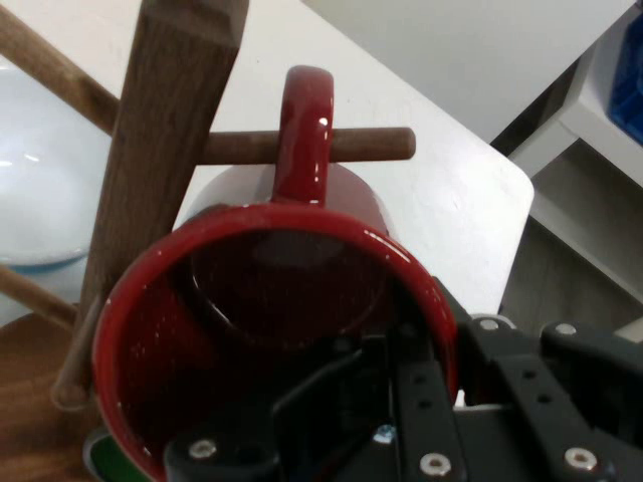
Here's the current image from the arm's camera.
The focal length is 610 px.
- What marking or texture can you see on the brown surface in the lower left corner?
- It has a wood grain pattern.
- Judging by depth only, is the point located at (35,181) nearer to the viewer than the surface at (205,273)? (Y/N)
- N
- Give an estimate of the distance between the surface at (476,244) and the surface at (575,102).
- approx. 0.616 m
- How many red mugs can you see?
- There is one red mug.
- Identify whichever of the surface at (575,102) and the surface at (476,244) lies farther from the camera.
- the surface at (575,102)
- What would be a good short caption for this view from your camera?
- Red mug at a wooden rack
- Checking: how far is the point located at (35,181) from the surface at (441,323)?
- approx. 0.358 m
